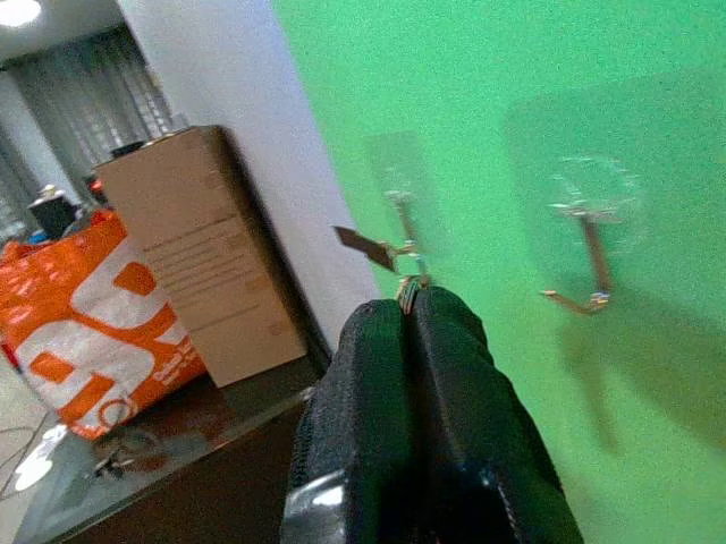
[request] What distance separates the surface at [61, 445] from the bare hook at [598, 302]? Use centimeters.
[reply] 103.0 cm
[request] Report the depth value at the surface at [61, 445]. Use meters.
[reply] 0.866 m
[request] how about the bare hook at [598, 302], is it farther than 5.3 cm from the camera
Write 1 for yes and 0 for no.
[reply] 1
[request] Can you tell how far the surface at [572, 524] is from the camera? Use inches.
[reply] 2.3 in
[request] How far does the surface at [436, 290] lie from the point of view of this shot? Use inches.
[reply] 3.9 in
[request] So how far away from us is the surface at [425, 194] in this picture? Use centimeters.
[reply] 18.9 cm
